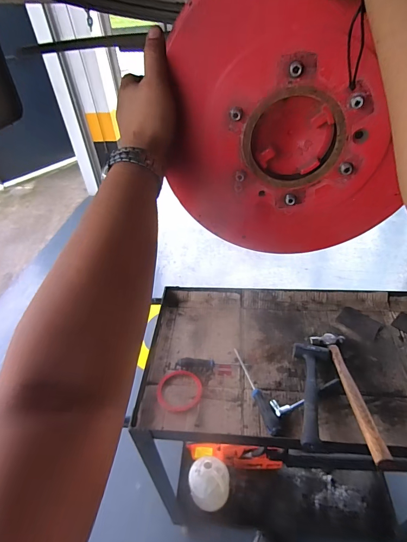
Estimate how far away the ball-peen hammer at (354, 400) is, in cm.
73.9
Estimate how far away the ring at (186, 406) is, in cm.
79.4
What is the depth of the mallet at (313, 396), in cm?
75.1
